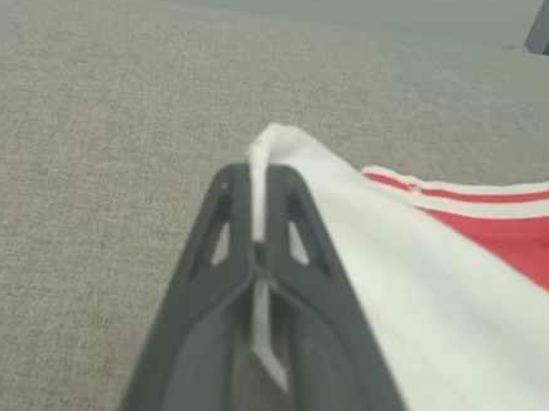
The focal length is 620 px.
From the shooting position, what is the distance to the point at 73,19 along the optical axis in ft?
1.109

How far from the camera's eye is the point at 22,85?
0.893 ft

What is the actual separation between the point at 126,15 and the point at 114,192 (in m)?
0.168

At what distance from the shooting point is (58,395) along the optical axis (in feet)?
0.552

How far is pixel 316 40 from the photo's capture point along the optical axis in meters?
0.355

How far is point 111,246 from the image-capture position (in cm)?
20.7

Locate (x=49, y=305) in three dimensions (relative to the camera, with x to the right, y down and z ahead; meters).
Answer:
(-0.067, 0.030, 0.187)

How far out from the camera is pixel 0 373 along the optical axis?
170 millimetres

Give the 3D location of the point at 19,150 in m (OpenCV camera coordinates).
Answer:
(-0.098, -0.021, 0.237)

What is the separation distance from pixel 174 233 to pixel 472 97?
0.191 m

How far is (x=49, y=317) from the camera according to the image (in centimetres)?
18.4

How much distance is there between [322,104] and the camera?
294mm

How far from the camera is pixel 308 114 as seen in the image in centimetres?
28.7

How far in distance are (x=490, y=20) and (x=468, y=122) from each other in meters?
0.444

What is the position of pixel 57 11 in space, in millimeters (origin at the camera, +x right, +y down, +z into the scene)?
(-124, -110, 341)
